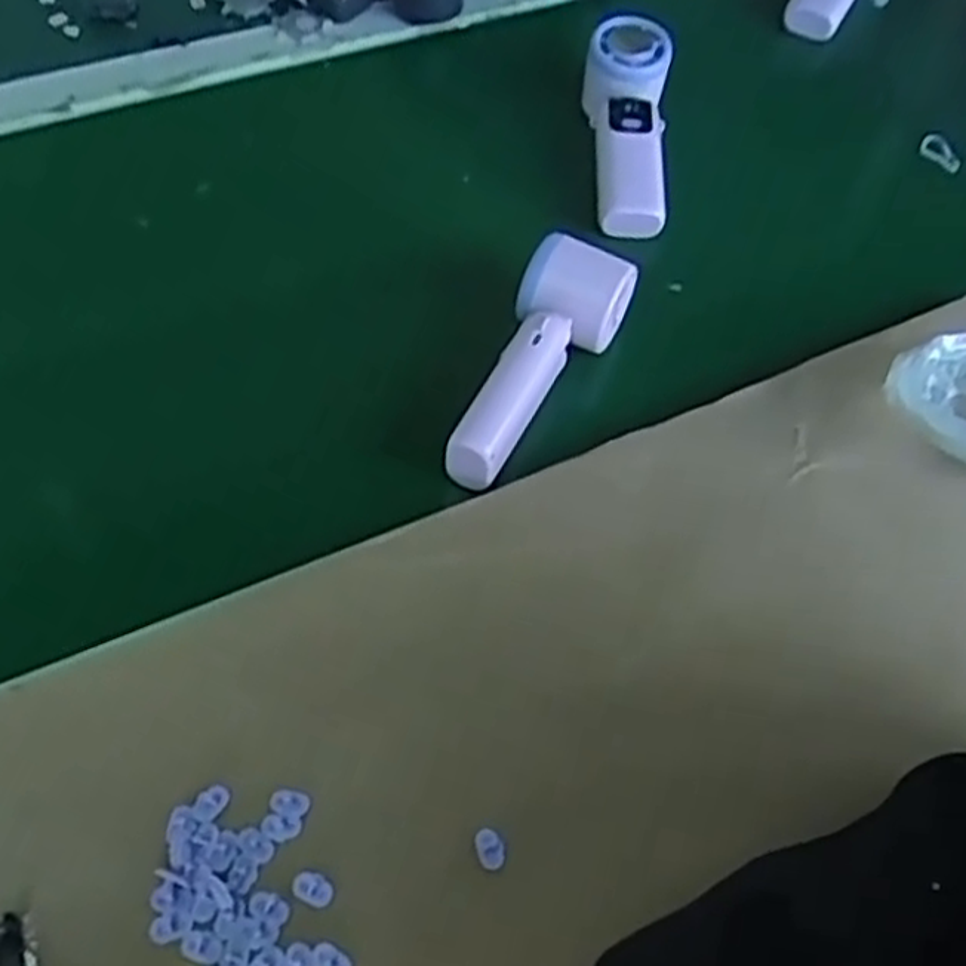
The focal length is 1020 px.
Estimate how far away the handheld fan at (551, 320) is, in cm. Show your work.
Edge pixels: (592, 245), (481, 491)
Physical size ≈ 15.0 cm
Size in pixels = sqrt((592 - 481)^2 + (491 - 245)^2) = 270 px
Depth = focal length * physical size / size in pixels = 1020 * 15.0 / 270 = 56.7 cm
